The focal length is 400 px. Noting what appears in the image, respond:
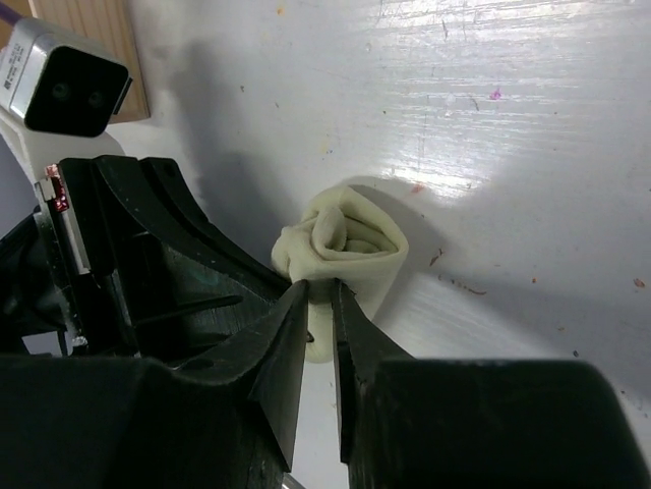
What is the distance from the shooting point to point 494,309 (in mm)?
143

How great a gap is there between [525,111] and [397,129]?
0.045m

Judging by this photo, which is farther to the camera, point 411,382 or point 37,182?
point 37,182

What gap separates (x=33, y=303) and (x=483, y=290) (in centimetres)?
21.1

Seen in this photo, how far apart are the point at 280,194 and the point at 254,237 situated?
0.041 metres

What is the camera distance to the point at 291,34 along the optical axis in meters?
0.163

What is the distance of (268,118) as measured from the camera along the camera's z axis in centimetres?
19.0

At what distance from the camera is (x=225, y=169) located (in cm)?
22.8

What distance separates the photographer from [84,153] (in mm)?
198

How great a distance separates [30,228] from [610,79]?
0.249 m

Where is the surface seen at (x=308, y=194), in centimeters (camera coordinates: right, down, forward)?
(-1.2, -2.3, 18.8)

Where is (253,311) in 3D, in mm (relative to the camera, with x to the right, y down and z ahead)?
(-36, 31, 180)

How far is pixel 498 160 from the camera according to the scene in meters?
0.125

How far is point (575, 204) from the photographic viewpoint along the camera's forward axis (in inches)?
4.51

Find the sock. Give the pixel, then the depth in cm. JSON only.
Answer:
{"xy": [351, 239], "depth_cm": 16.2}

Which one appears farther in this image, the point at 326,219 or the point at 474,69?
the point at 326,219

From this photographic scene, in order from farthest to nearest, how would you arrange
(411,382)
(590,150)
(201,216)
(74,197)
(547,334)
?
(201,216) > (74,197) > (547,334) > (590,150) > (411,382)

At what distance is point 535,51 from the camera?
10.8 centimetres
